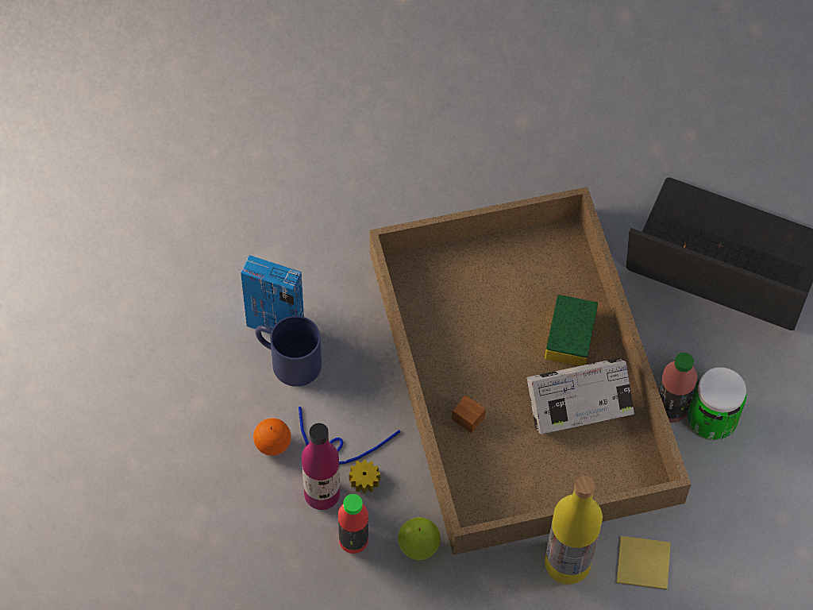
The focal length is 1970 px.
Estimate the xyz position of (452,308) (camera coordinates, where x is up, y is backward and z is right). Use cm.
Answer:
(-0.6, -346.3, 8.2)

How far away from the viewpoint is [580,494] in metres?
2.964

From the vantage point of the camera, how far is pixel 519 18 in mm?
3794

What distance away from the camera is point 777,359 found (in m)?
3.425

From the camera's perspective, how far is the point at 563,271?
3.505 m

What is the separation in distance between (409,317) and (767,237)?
665 mm

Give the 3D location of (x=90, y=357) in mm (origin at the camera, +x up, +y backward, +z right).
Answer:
(-91, -3405, -548)

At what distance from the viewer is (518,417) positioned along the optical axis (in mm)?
3357

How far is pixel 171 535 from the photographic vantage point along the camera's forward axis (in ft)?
10.631

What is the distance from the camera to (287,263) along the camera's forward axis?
3.508 metres

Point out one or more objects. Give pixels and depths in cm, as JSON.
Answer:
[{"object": "gear", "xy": [364, 476], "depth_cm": 327.5}]

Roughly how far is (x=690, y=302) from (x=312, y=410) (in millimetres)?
699

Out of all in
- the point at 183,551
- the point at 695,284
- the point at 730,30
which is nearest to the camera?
the point at 183,551

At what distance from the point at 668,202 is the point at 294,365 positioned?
2.516 ft

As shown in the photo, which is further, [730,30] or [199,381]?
[730,30]

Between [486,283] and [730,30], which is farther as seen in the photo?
[730,30]

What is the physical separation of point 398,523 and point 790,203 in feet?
3.143

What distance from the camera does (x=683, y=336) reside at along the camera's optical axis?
11.302 feet
